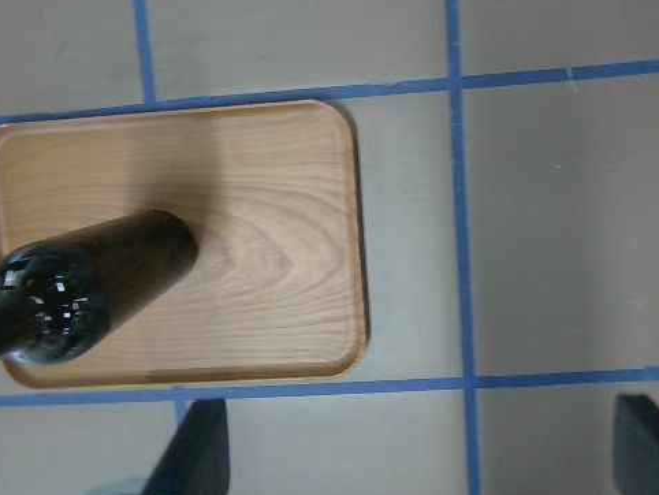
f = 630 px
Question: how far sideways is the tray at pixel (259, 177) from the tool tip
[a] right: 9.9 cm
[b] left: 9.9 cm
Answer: [b]

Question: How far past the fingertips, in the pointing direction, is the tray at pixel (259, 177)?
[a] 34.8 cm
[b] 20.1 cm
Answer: [a]

